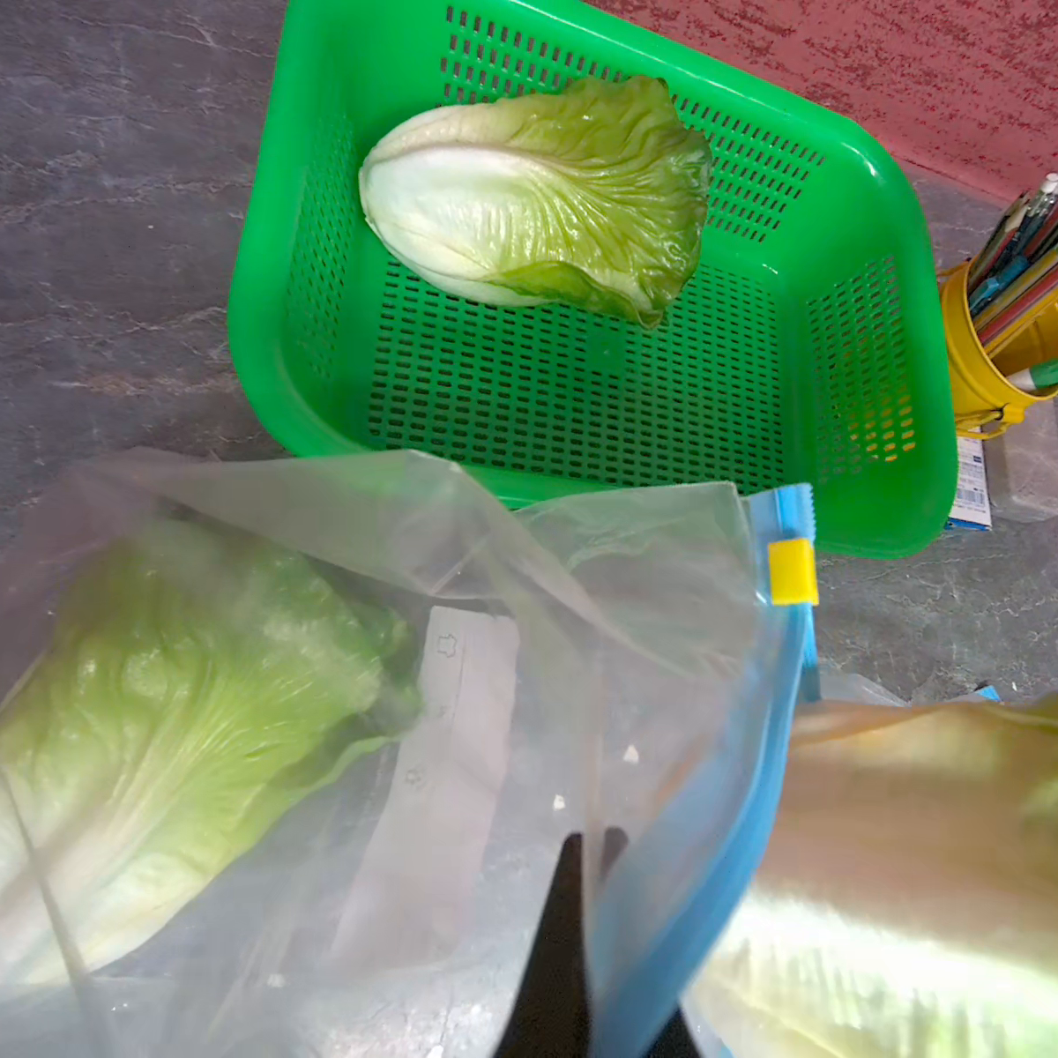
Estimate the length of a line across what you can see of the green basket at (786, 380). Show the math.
Real size ≈ 37.5 cm
Edge pixels: (248, 209), (939, 310)
Size in the image = √((939 − 248)² + (310 − 209)²) = 698 px
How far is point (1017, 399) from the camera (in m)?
0.36
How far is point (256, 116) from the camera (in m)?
0.35
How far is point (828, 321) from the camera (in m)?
0.43
